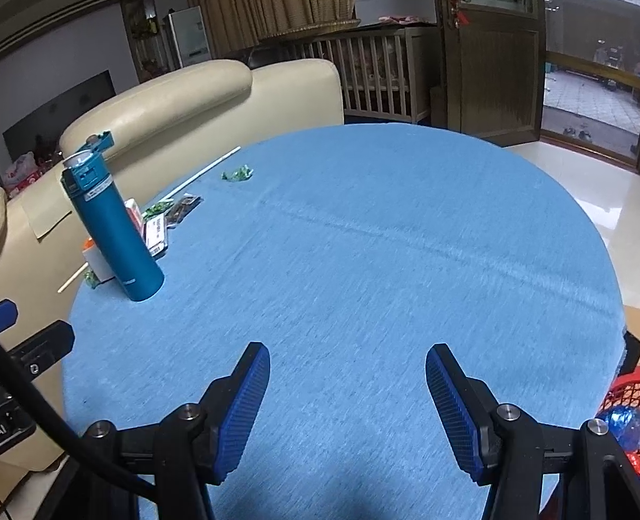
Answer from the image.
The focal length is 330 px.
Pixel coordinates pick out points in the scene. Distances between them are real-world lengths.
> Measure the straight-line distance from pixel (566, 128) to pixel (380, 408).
297.9 cm or so.
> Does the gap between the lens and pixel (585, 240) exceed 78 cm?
No
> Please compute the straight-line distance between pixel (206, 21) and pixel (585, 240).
approx 474.5 cm
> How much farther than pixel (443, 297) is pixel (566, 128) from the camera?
168.6 cm more distance.
